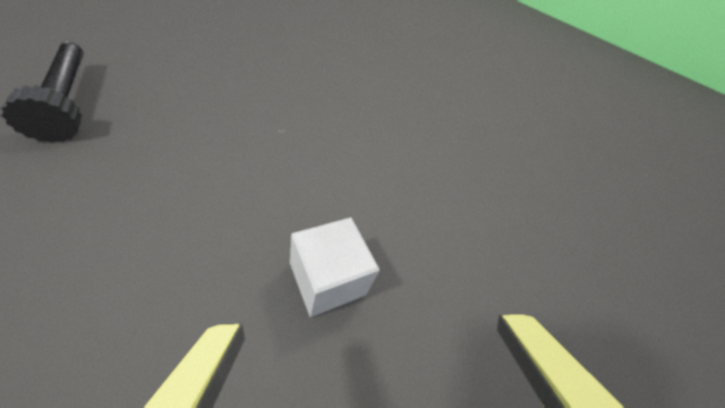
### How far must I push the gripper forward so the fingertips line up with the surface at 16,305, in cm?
4.4 centimetres

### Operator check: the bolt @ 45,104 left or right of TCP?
left

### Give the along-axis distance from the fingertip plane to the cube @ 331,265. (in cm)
5.2 centimetres

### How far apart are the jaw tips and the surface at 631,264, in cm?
22.5 centimetres

